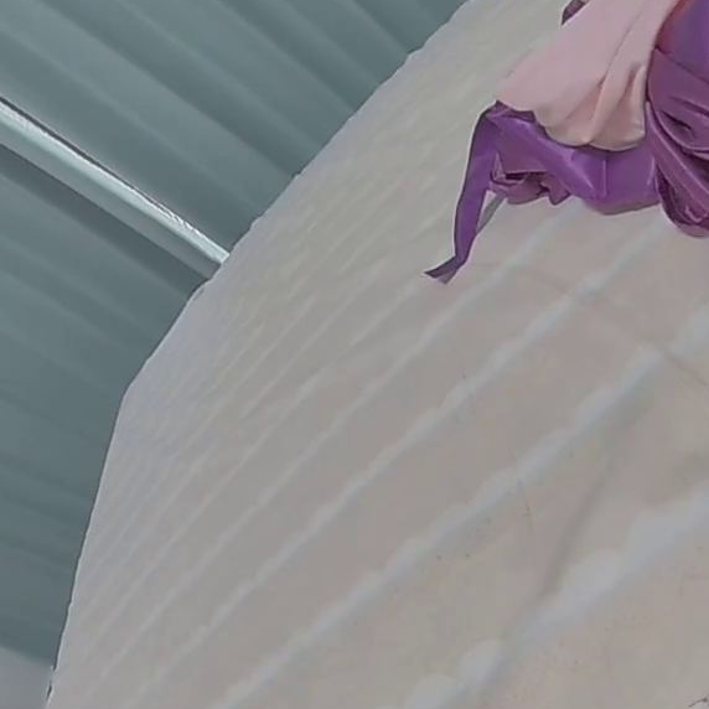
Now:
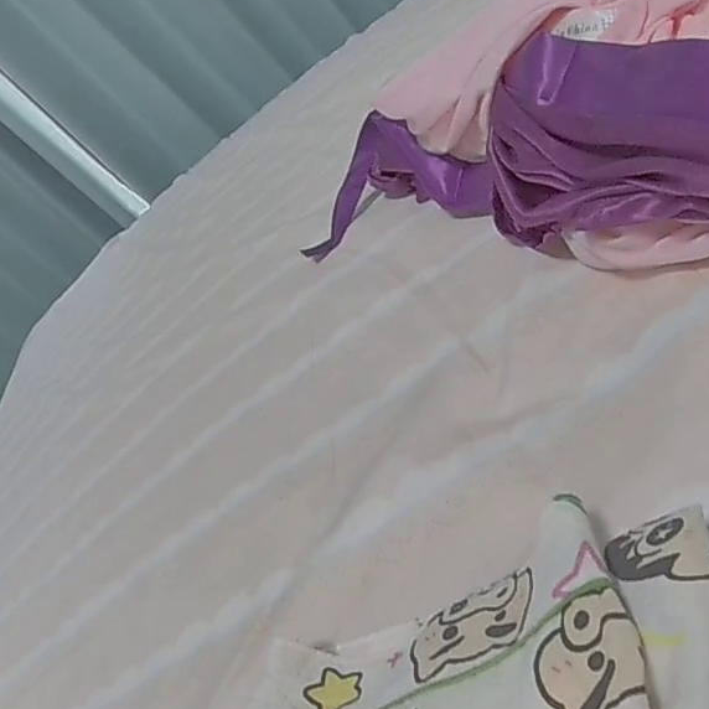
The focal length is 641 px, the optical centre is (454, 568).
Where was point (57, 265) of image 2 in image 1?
[145, 320]
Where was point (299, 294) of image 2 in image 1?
[432, 319]
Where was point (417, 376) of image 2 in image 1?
[616, 398]
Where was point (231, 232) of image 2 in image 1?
[329, 265]
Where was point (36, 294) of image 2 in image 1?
[123, 355]
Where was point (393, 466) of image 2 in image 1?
[614, 510]
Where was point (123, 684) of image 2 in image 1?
out of view
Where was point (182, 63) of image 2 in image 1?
[238, 108]
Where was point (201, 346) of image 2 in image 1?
[323, 388]
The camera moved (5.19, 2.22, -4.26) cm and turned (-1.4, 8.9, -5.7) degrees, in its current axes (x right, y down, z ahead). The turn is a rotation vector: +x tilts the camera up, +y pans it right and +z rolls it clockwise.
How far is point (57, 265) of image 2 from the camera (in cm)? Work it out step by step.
Same point in image 1: (145, 320)
Lens distortion: too large to triangulate
Depth ~ 135.8 cm
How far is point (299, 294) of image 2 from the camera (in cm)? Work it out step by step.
Same point in image 1: (432, 319)
Lens distortion: too large to triangulate
Depth ~ 43.2 cm
